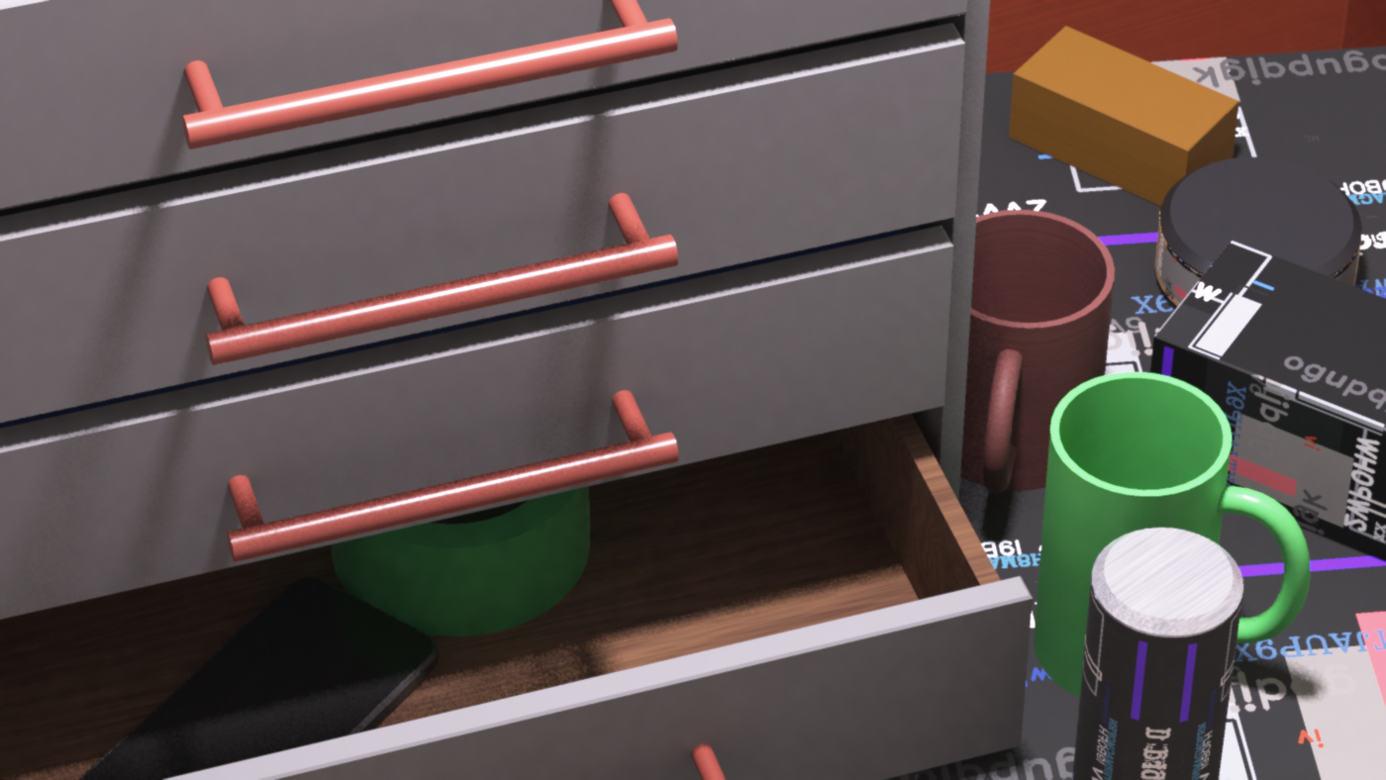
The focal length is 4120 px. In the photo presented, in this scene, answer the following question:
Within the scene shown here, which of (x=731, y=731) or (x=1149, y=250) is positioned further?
(x=1149, y=250)

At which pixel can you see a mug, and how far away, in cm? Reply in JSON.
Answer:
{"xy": [1141, 453], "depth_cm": 157.2}

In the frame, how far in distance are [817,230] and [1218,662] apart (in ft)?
0.68

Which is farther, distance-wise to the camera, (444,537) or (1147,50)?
(1147,50)

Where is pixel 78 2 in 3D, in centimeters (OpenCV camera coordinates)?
(-19.4, -12.2, 130.0)

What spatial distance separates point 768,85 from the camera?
141.5 centimetres

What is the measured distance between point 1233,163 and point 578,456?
1.379 ft

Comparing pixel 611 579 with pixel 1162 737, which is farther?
pixel 611 579

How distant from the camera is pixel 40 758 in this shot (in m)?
1.54

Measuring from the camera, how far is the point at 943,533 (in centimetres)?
154.8

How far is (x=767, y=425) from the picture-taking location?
1524 mm

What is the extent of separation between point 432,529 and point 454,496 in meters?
0.12

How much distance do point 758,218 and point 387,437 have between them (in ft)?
0.50

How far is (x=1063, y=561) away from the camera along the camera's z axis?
5.058 feet

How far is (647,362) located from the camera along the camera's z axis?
4.868 ft

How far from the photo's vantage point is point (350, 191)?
1.39m

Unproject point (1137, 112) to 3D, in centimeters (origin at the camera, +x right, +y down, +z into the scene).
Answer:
(19.2, -12.0, 178.2)

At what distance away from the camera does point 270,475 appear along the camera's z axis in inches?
57.53
